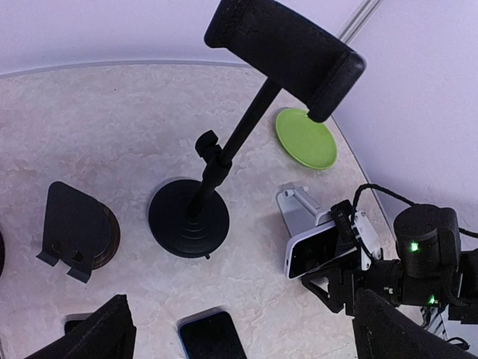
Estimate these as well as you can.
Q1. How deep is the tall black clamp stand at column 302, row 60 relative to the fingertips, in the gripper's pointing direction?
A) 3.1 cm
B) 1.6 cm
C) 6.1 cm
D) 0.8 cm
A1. C

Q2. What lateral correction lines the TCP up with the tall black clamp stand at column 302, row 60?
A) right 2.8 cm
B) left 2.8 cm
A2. A

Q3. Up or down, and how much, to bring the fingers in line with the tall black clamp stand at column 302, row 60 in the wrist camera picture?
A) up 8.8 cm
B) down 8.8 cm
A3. A

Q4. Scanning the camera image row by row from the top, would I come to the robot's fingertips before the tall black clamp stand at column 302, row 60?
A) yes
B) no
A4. B

